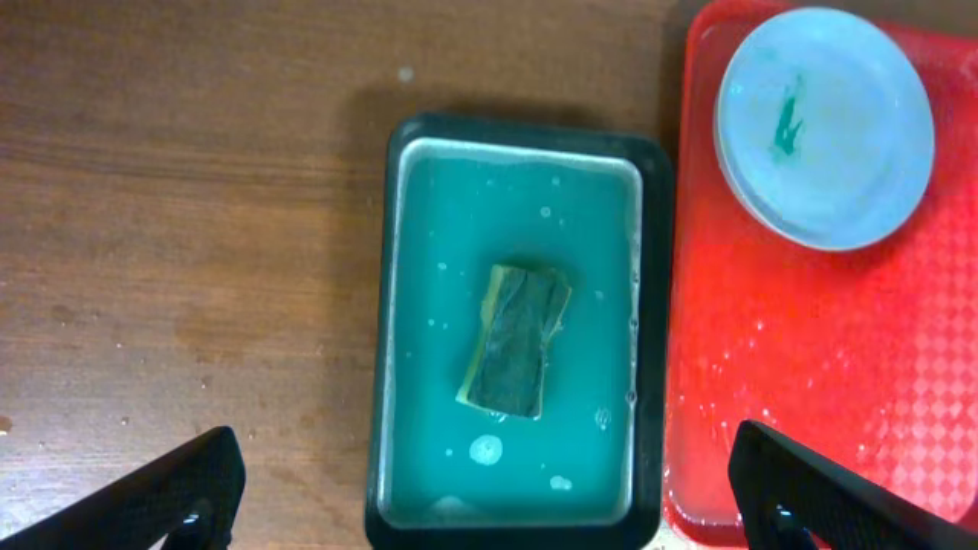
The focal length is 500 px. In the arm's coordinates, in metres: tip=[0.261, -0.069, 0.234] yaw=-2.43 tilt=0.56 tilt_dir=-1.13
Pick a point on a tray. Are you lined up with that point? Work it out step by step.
Tray: at (822, 341)
Going straight down, the gripper lands at: (430, 355)
Error right in the image ≈ 0.304 m
Error up in the image ≈ 0.007 m
Image right, in the arm's axes = (cos(yaw), sin(yaw)) = (cos(-2.43), sin(-2.43)) = (-0.757, -0.653)
Image up, in the arm's axes = (-sin(yaw), cos(yaw)) = (0.653, -0.757)
Move = error right · image right + error up · image up = 0.304 · (-0.757, -0.653) + 0.007 · (0.653, -0.757) = (-0.226, -0.204) m
Goal = tip + move = (0.261, -0.069) + (-0.226, -0.204) = (0.035, -0.273) m
Length of the move = √((-0.226)² + (-0.204)²) = 0.304 m
Lined up (within 0.02 m)? 0.304 ≥ 0.02, so no
